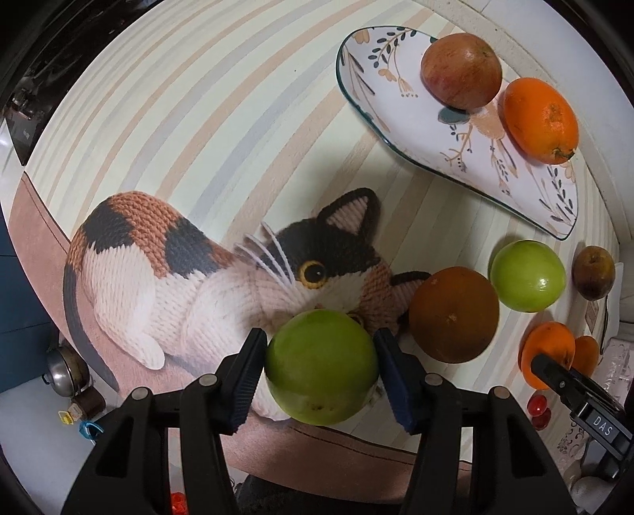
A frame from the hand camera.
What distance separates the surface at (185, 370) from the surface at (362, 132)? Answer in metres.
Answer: 0.201
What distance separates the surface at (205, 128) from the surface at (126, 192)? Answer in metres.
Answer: 0.074
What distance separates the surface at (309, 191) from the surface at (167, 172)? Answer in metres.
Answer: 0.101
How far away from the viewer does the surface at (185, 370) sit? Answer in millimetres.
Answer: 135
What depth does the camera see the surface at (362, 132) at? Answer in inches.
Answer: 5.7
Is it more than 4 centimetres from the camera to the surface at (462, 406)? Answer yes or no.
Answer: yes
